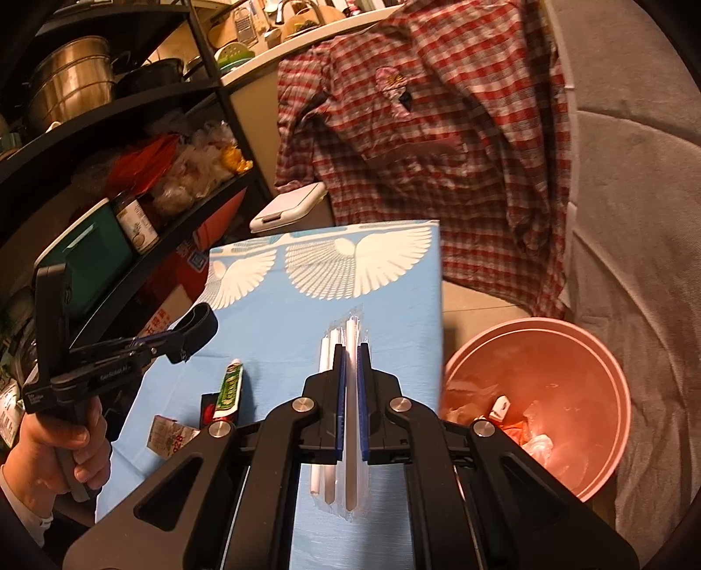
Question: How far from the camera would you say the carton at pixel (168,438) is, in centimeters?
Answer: 20.3cm

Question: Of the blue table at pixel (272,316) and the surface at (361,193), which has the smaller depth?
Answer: the blue table at pixel (272,316)

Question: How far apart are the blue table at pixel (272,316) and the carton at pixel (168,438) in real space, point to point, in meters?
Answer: 0.235m

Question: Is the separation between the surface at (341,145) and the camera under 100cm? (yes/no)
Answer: yes

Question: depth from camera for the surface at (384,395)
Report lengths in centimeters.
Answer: 8.2cm

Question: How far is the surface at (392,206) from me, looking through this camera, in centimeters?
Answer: 78.3cm

